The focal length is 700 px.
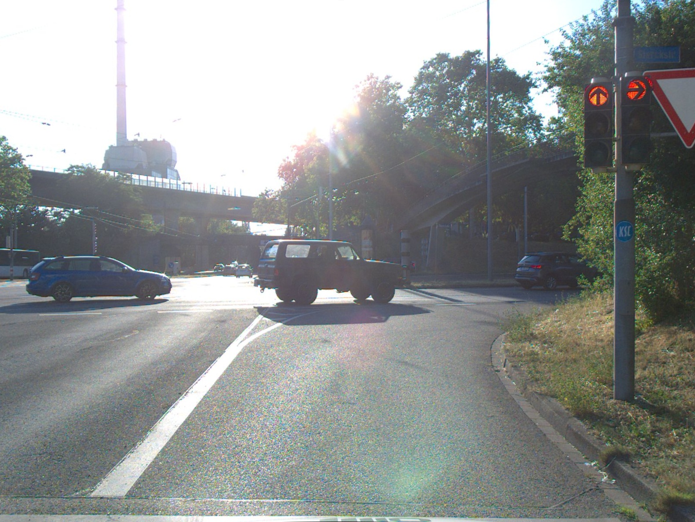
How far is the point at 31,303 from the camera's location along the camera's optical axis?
74.9 ft

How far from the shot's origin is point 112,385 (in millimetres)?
8340

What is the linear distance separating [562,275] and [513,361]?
72.6 feet

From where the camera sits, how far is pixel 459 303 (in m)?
22.8

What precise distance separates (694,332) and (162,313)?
1320 cm

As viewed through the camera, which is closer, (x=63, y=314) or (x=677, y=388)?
(x=677, y=388)

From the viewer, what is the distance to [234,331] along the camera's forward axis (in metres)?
14.3

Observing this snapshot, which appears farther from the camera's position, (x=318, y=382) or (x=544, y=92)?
(x=544, y=92)

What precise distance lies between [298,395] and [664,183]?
581 centimetres

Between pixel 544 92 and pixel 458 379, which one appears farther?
pixel 544 92

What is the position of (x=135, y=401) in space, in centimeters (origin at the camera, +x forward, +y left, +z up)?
(741, 225, -142)

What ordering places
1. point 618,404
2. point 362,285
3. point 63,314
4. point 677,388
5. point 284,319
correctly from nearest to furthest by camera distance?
point 618,404 → point 677,388 → point 284,319 → point 63,314 → point 362,285

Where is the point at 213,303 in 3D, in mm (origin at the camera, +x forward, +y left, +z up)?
(22522, 4296, -1295)

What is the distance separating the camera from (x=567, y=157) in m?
36.7

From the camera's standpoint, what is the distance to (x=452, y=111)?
2920 inches

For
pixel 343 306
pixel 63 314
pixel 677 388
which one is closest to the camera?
pixel 677 388

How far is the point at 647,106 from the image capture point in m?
6.74

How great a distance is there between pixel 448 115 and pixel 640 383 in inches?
2712

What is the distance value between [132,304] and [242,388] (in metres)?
14.9

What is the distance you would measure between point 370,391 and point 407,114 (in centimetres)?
7323

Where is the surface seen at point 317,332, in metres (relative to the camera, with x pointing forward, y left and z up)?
(14.20, 0.60, -1.37)

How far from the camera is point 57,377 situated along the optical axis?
29.2ft

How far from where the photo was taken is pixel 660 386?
7.37 meters
